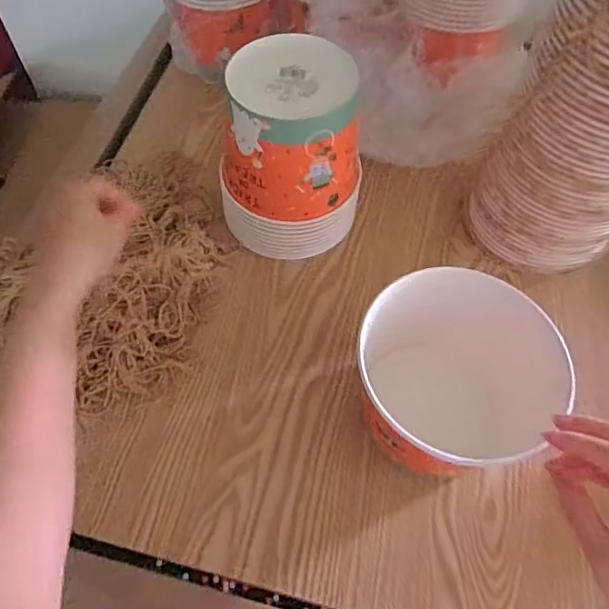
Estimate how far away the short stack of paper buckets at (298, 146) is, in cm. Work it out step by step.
Endpoints: (290, 33), (290, 260)
Real size ≈ 25.3 cm
Apparent size = 260 − 33 = 227 px
Focal length ≈ 520 px
Distance = focal length × real size ÷ apparent size = 520 × 25.3 ÷ 227 = 58.0 cm
